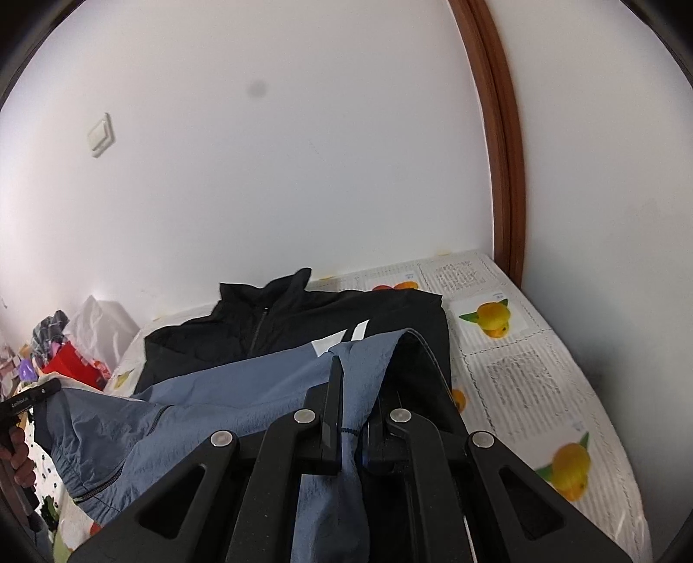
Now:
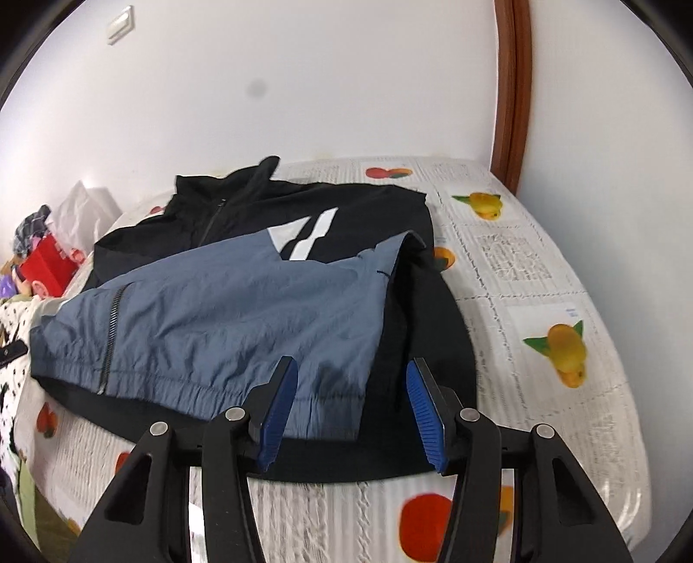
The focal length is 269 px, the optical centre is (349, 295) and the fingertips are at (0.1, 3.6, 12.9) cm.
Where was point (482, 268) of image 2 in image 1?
[491, 404]
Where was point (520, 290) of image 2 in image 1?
[529, 420]
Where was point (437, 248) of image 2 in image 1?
[452, 390]
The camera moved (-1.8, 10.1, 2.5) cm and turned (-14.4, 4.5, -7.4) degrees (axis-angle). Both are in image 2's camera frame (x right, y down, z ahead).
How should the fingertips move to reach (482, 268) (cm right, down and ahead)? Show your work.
In image 1: (491, 404)
Lens distortion: too large to triangulate
Depth by eye ≈ 26.3 cm
Right of the camera ≈ 14.3 cm
Down from the camera ≈ -2.9 cm
From the fingertips = (right, down, depth) - fingertips = (14.3, -2.9, 26.3) - (0.1, 3.6, 12.9) = (14.2, -6.5, 13.4) cm
Would the fingertips close on that exact spot? no
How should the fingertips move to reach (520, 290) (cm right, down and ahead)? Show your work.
In image 1: (529, 420)
Lens distortion: too large to triangulate
Depth by eye ≈ 23.6 cm
Right of the camera ≈ 17.7 cm
Down from the camera ≈ -0.5 cm
From the fingertips = (right, down, depth) - fingertips = (17.7, -0.5, 23.6) - (0.1, 3.6, 12.9) = (17.6, -4.1, 10.7) cm
Would the fingertips close on that exact spot? no
